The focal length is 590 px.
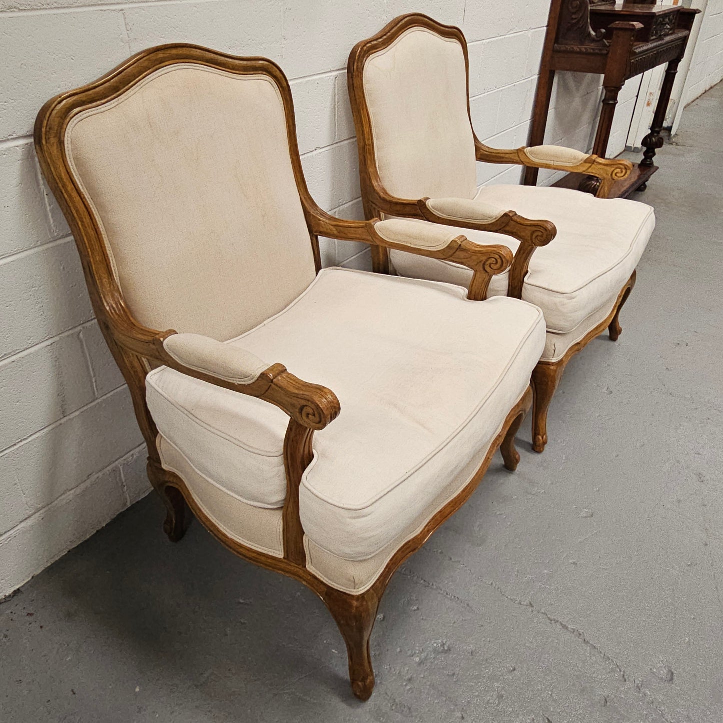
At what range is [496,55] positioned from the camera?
80.7 inches

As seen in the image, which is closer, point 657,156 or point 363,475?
point 363,475

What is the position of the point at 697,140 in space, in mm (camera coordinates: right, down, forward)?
(2398, -1580, 4219)

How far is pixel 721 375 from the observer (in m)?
1.88

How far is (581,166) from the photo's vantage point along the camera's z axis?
5.94 feet

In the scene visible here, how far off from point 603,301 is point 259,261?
2.90 feet

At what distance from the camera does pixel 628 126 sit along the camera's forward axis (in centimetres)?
378

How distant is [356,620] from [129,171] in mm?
808

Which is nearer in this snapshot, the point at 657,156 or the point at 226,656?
the point at 226,656

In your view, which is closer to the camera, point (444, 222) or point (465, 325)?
point (465, 325)

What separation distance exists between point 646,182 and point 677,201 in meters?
0.28

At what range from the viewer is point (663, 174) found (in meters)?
3.56

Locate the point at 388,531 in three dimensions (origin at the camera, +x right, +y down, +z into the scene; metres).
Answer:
(0.04, 0.24, 0.84)

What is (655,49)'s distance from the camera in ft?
8.09

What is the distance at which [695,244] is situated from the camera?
8.98ft

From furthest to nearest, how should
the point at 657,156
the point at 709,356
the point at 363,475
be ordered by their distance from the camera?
1. the point at 657,156
2. the point at 709,356
3. the point at 363,475

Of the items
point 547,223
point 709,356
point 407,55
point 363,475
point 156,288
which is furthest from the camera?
point 709,356

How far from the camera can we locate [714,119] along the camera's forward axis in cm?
477

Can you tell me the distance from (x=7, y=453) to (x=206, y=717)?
1.98 ft

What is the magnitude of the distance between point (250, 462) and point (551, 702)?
2.23 feet

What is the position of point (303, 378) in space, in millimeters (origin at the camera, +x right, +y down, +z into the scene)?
(-102, 29, 1033)

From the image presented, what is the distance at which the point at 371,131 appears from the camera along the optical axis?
58.4 inches

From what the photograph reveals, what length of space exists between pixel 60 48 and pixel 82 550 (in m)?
1.00
